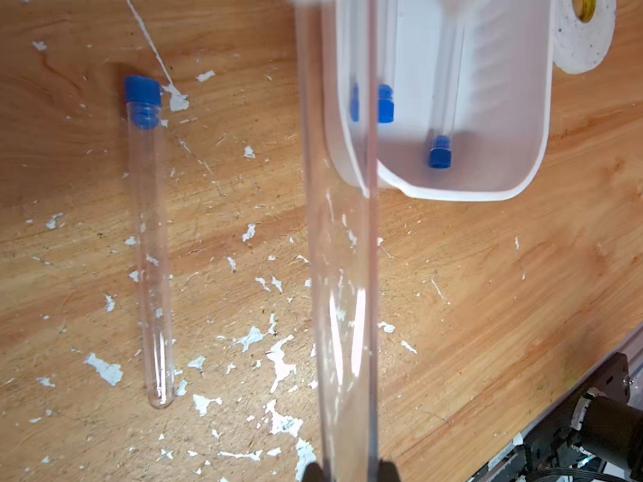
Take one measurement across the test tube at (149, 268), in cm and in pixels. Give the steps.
True size ≈ 16.3 cm
Opposite edges: (140, 77), (156, 407)
Apparent size = √((156 − 140)² + (407 − 77)²) = 330 px
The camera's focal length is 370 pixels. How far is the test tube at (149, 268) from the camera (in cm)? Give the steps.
Depth = focal length × true size ÷ apparent size = 370 × 16.3 ÷ 330 = 18.3 cm
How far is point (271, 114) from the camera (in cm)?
22.4
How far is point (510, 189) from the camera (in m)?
0.242
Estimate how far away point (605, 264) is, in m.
0.435
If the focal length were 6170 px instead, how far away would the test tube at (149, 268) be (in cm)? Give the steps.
Depth = focal length × true size ÷ apparent size = 6170 × 16.3 ÷ 330 = 304.8 cm
